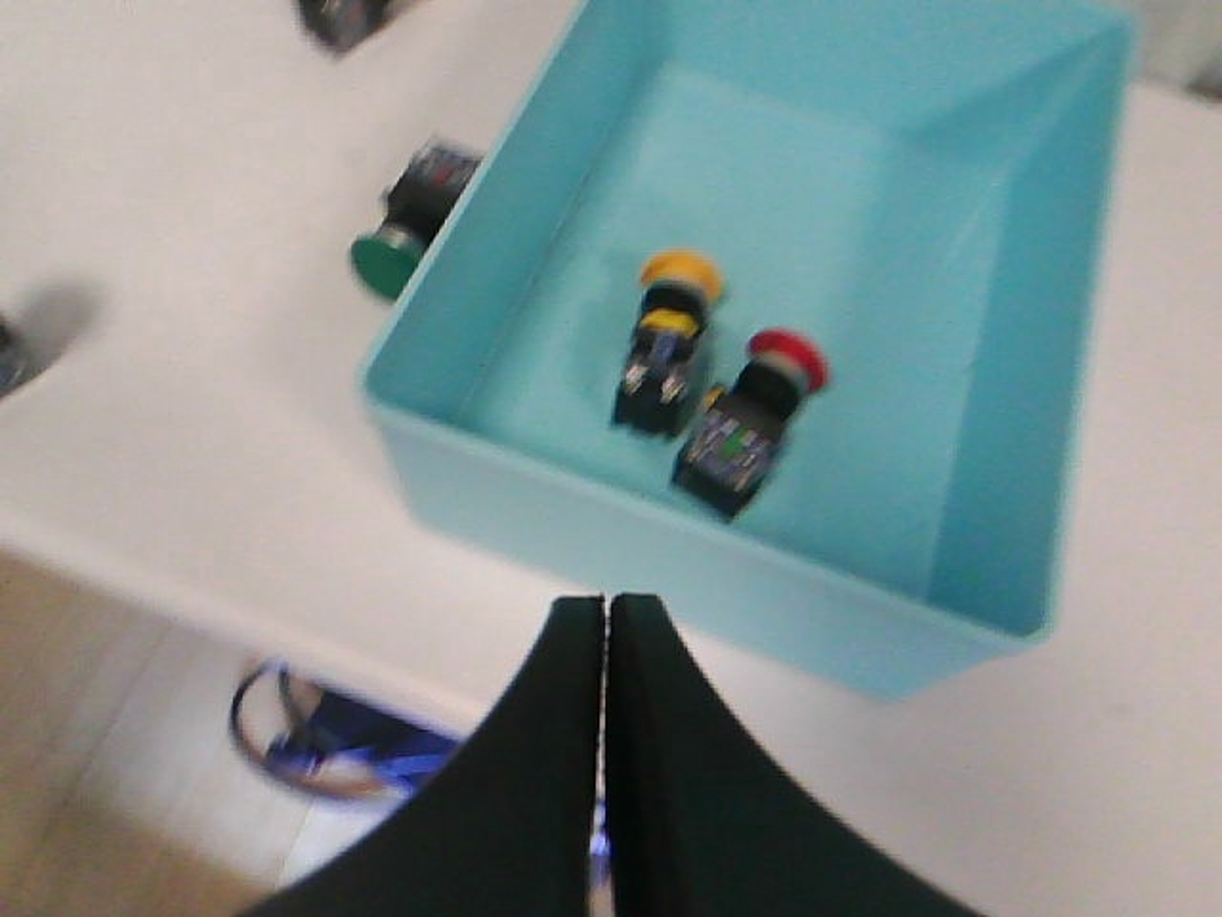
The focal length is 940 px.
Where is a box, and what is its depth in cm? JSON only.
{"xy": [888, 167], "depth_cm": 51.4}
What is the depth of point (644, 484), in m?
0.41
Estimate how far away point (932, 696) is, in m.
0.39
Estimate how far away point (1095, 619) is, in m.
0.41
